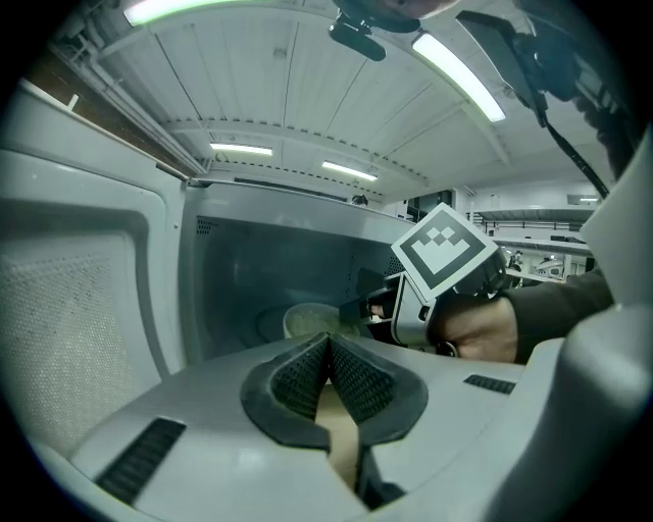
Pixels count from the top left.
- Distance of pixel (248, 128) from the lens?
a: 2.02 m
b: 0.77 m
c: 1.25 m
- a
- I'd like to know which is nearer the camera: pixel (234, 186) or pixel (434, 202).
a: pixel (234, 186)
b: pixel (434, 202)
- a
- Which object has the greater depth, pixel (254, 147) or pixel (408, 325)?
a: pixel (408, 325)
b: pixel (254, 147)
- b
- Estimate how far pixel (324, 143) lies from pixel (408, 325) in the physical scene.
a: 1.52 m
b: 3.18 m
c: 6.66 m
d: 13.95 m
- b
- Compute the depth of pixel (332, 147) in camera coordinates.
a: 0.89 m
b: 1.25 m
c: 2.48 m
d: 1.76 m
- c
